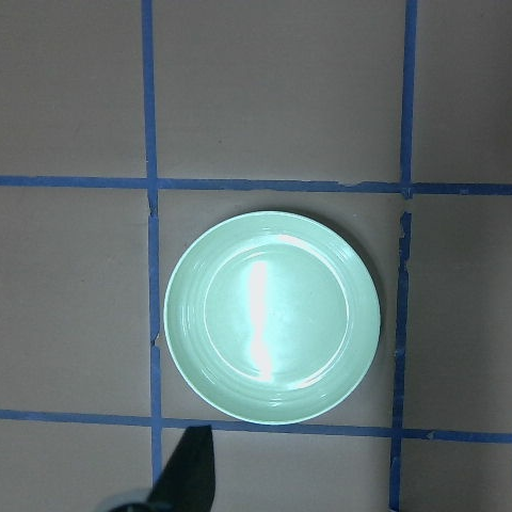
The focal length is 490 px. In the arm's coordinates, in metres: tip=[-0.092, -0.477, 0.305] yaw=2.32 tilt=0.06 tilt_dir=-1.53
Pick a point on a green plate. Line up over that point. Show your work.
Green plate: pixel (273, 314)
Spot straight below the gripper: (352, 293)
Offset right in the picture ≈ -0.078 m
Offset up in the picture ≈ -0.019 m
Picture right, in the arm's axes = (cos(yaw), sin(yaw)) = (cos(2.32), sin(2.32)) = (-0.681, 0.732)
Picture up, in the arm's axes = (-sin(yaw), cos(yaw)) = (-0.732, -0.681)
Move = offset right × picture right + offset up × picture up = -0.078 × (-0.681, 0.732) + (-0.019) × (-0.732, -0.681) = (0.067, -0.044) m
Goal = tip + move = (-0.092, -0.477) + (0.067, -0.044) = (-0.025, -0.521) m
Length of the move = √(0.067² + (-0.044)²) = 0.080 m
Already lined up (within 0.02 m)? 0.080 ≥ 0.02, so no
